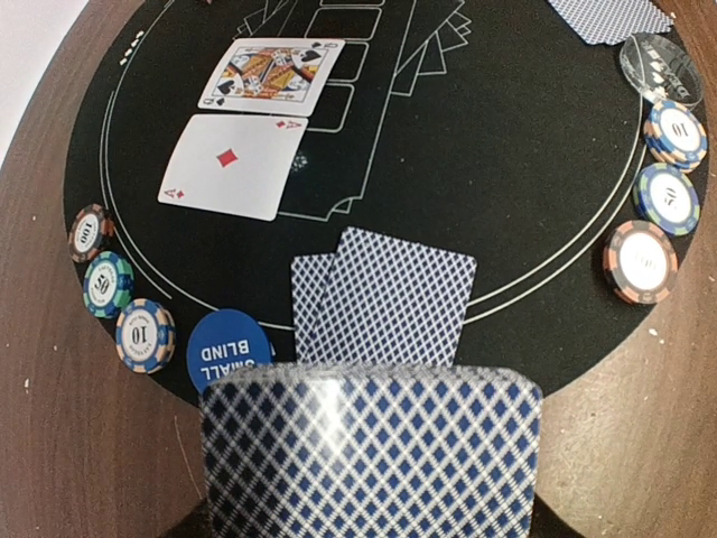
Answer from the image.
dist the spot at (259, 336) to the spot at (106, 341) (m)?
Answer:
0.115
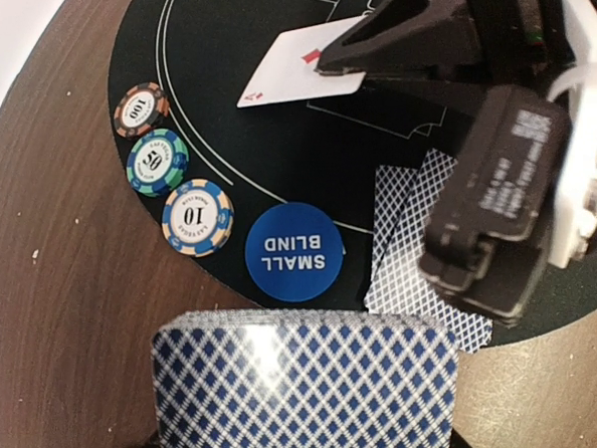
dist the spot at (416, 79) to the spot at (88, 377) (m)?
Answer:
0.251
